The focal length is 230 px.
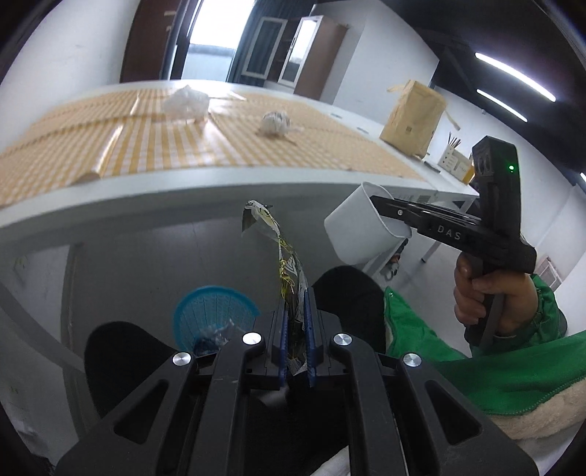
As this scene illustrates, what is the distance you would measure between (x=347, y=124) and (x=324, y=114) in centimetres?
12.2

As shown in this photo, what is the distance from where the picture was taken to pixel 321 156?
39.7 centimetres

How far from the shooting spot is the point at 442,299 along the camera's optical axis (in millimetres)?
1438

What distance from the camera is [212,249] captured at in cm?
111.1

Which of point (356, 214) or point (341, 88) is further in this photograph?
point (341, 88)

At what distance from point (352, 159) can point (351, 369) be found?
46.5 cm

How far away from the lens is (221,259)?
1.084 m

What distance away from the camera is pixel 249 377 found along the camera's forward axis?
0.213 ft

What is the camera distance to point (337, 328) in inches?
3.48

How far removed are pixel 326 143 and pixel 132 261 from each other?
99.3cm

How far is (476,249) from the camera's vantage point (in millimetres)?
145

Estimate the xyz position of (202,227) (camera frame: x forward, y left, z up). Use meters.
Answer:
(1.198, 0.521, 0.090)

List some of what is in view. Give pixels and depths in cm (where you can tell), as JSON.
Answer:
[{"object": "brown paper bag", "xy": [412, 117], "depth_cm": 73.5}, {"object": "blue mesh wastebasket", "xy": [216, 315]}, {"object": "green sleeve", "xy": [513, 363]}]

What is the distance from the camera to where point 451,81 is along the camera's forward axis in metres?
3.011

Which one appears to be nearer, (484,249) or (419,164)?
(484,249)

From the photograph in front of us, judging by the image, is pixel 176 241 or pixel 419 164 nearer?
pixel 419 164

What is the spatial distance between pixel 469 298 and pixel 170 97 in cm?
55.1

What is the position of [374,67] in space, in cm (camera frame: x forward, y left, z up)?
(208.0, -101.8, 225.0)
